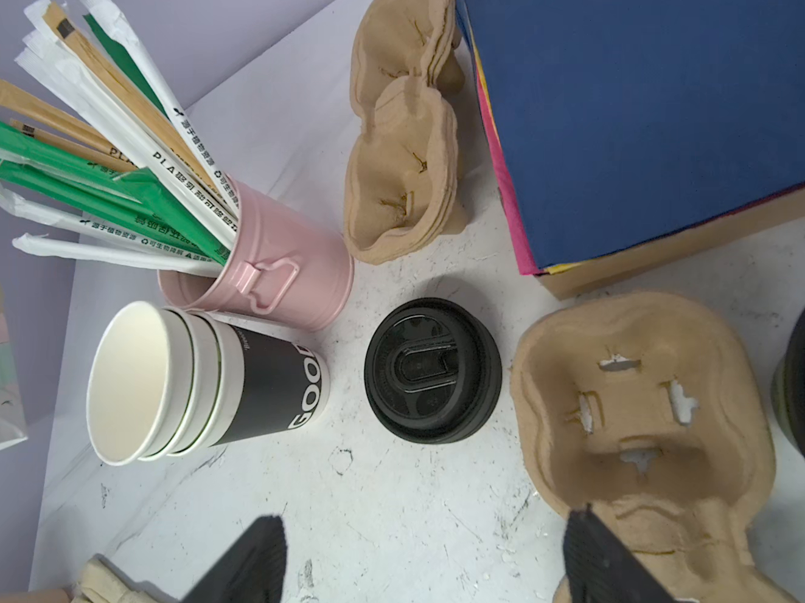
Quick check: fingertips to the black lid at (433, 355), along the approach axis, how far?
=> 6.2 inches ahead.
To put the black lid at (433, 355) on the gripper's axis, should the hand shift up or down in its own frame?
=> Shift down.
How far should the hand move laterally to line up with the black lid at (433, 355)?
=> Maybe 0.3 inches right.
